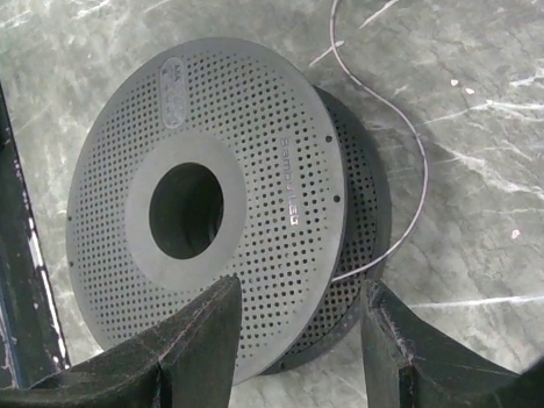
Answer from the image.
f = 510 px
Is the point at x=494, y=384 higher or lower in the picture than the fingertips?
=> lower
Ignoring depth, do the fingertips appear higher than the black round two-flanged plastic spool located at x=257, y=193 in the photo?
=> no
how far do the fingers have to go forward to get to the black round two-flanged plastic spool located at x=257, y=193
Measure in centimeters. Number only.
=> 9.9
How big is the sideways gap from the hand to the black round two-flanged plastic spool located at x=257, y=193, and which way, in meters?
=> left 0.027
